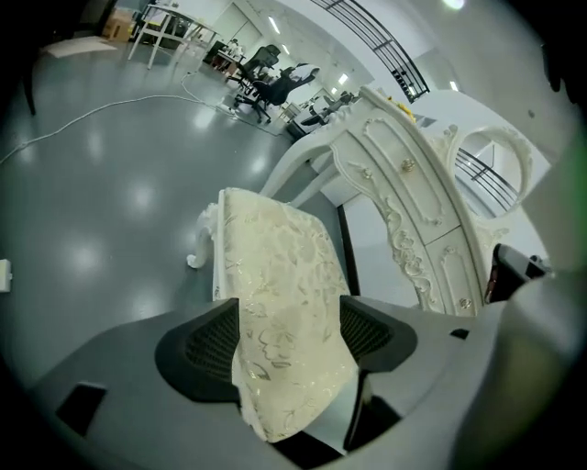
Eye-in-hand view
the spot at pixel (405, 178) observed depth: 28.1 centimeters
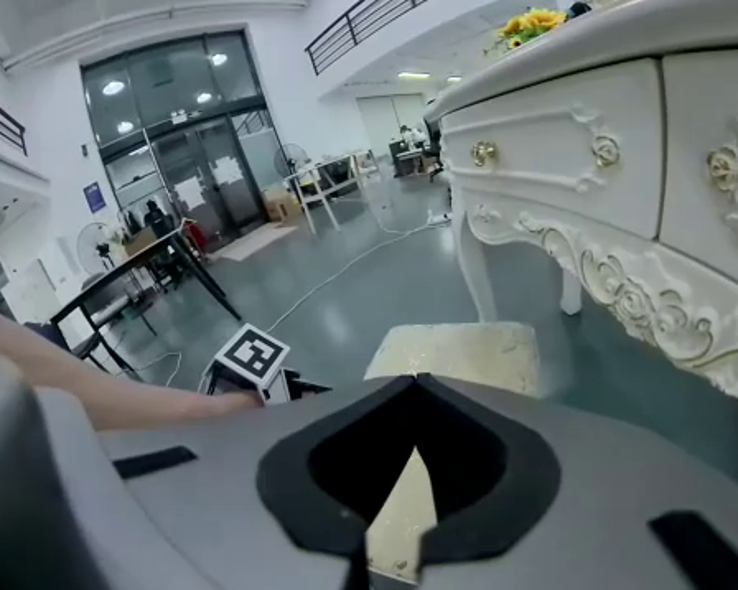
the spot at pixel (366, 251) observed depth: 197.8 centimeters
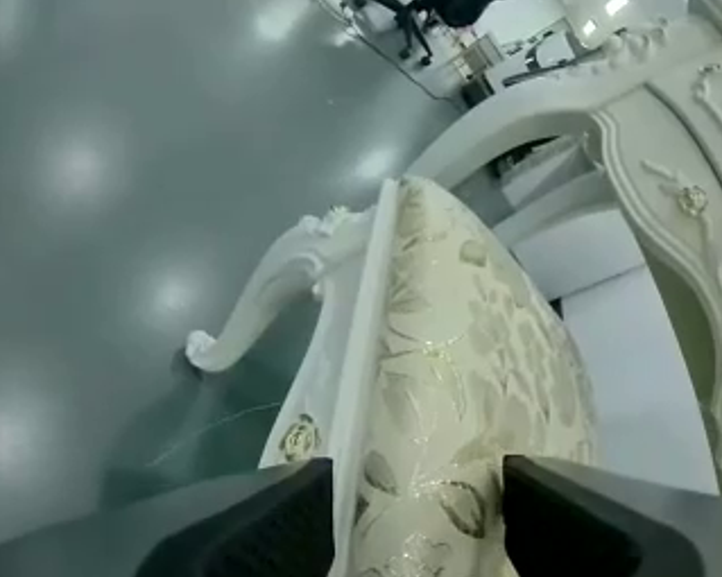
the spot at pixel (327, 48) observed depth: 114.7 centimeters
